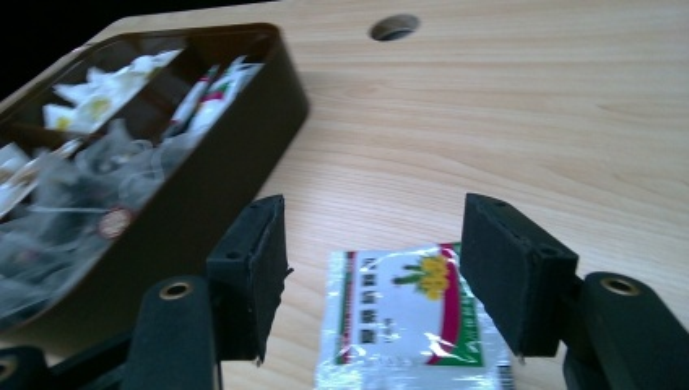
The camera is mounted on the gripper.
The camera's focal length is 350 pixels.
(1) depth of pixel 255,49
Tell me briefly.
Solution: I'd estimate 29.8 cm.
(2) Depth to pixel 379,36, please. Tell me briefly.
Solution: Approximately 36.2 cm.
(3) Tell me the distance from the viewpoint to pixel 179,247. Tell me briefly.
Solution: 19.7 cm or so.
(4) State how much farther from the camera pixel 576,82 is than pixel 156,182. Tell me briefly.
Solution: 3.5 cm.
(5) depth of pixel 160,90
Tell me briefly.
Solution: 30.2 cm.
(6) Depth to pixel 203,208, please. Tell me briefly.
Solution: The camera is 20.8 cm from pixel 203,208.
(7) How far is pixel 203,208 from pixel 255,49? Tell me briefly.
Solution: 16.0 cm
